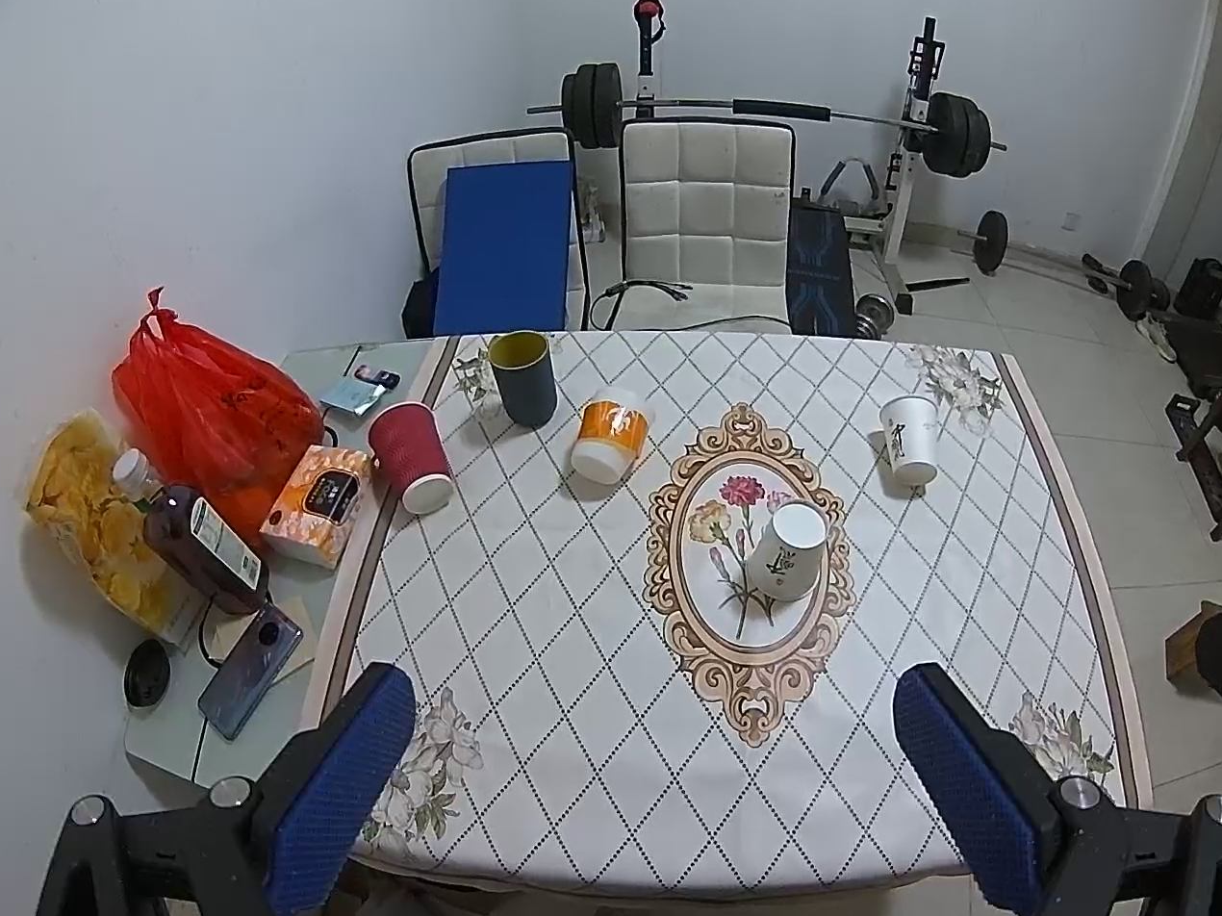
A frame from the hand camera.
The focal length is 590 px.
[request] If you covered the left half of this photo with your hand, would most of the red cup @ <403, 437> still be visible?
[reply] No.
[request] Pick the item nearer the photo's right edge: the dark cup @ <521, 354> or the white cup @ <911, 419>?
[reply] The white cup.
[request] If the photo were flipped horizontally, which side would the white cup @ <911, 419> be on, left or right?
[reply] Left.
[request] To protect a centred gripper from the red cup @ <403, 437>, on which side should a bumper pad go, right or left?
[reply] Left.
